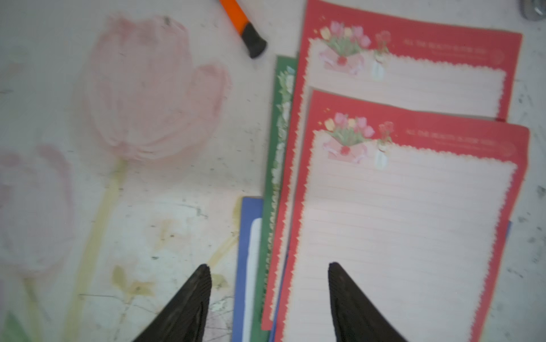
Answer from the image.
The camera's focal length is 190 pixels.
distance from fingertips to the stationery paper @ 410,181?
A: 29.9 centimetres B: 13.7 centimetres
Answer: B
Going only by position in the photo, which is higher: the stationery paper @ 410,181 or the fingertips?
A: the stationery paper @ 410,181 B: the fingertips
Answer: A
